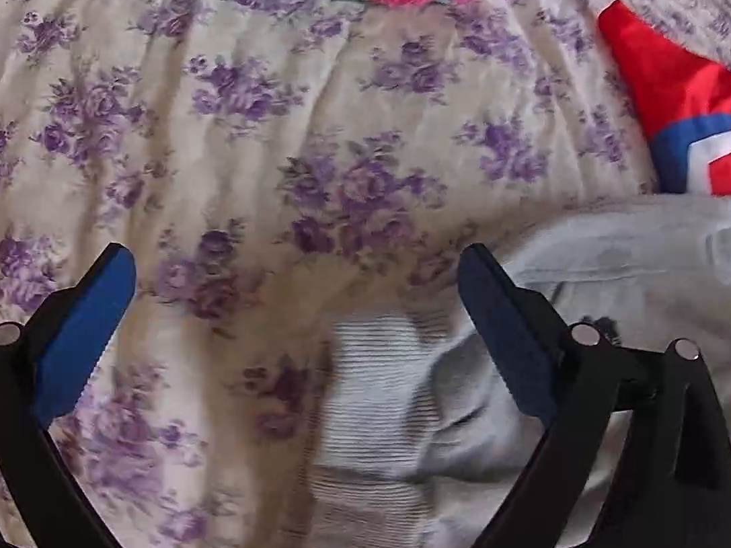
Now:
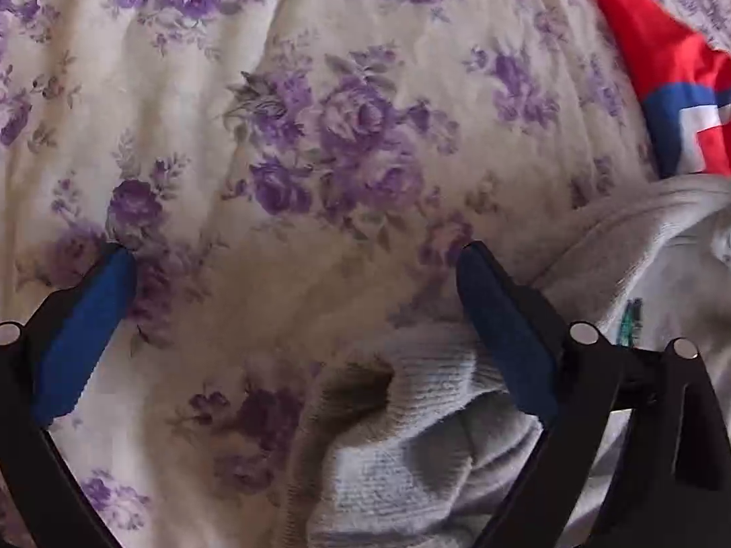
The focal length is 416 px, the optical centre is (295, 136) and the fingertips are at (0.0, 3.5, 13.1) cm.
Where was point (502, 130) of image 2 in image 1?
[486, 187]
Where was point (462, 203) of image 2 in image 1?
[446, 243]
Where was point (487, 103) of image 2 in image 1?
[473, 168]
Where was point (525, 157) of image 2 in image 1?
[507, 206]
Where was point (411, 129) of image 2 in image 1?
[408, 192]
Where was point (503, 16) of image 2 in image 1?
[498, 90]
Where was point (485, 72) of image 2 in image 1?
[474, 142]
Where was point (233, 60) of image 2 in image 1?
[281, 149]
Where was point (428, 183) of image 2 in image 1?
[417, 230]
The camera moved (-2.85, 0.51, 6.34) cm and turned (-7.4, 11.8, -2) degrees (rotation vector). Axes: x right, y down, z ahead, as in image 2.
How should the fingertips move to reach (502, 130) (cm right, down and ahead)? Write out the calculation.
In image 1: (486, 187)
Lens distortion: significant, but it mostly cancels in the depth
Without the rotation = (486, 187) rotated by (7.4, -11.8, 2) degrees = (388, 136)
Shift in x = 388 − 502 = -114 px
Pixels from centre = 388 − 295 = 93 px
Depth = (focal length × move right − pixels from centre × move ahead) / shift = (416 × (-2.85) − 93 × 6.34) / (-114) = (-1185.6 − 589.62) / (-114) = -1775.22 / (-114) = 15.6 cm
Right of the camera ≈ 8.5 cm
Down from the camera ≈ -0.3 cm
From the fingertips = (right, down, depth) − fingertips = (8.5, -0.3, 15.6) − (0.0, 3.5, 13.1) = (8.5, -3.8, 2.5) cm
Between the fingers? no
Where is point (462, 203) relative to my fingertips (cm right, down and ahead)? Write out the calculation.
In image 1: (446, 243)
Lens distortion: small
Without the rotation = (446, 243) rotated by (7.4, -11.8, 2) degrees = (350, 187)
Shift in x = 350 − 462 = -112 px
Pixels from centre = 350 − 295 = 55 px
Depth = (focal length × move right − pixels from centre × move ahead) / shift = (416 × (-2.85) − 55 × 6.34) / (-112) = (-1185.6 − 348.7) / (-112) = -1534.3 / (-112) = 13.7 cm
Right of the camera ≈ 5.9 cm
Down from the camera ≈ 2.4 cm
From the fingertips = (right, down, depth) − fingertips = (5.9, 2.4, 13.7) − (0.0, 3.5, 13.1) = (5.9, -1.1, 0.6) cm
Between the fingers? no
